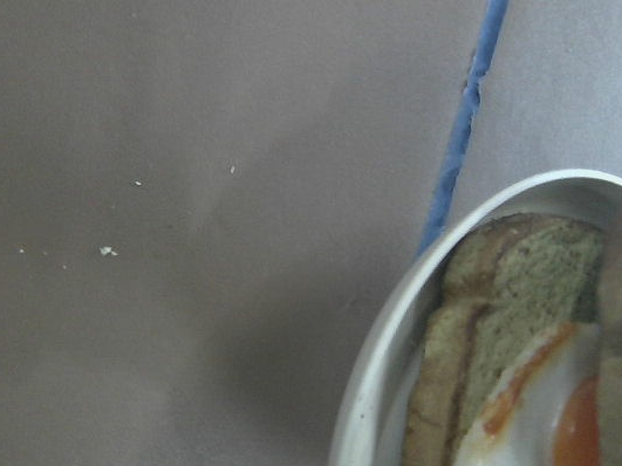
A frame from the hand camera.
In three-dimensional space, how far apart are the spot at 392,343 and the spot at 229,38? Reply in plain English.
4.5 inches or so.
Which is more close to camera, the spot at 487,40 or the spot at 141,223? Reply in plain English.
The spot at 141,223, it seems.
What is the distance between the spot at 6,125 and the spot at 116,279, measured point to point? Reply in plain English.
Looks like 2.2 inches.
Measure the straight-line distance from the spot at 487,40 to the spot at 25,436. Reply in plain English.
They're about 8.9 inches apart.
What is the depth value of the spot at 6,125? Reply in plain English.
6.2 inches or so.
